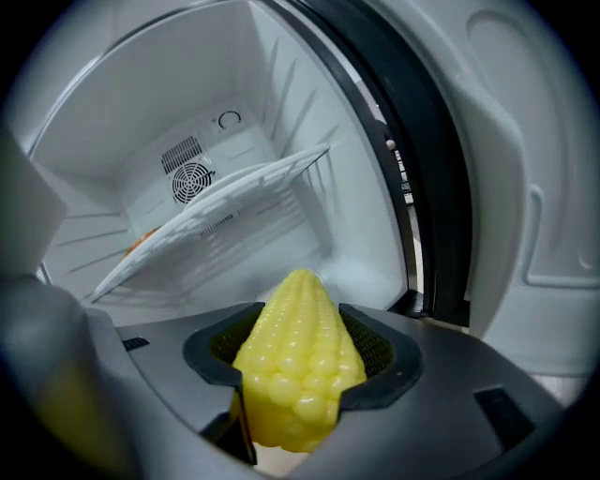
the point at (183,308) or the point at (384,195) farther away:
the point at (183,308)
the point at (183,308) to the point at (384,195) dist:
39.2 centimeters
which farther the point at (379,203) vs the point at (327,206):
the point at (327,206)
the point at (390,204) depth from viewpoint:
10.1 centimeters
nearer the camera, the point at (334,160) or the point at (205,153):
the point at (334,160)
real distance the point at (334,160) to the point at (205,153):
25.7 centimeters
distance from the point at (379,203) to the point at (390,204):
0.9 centimeters
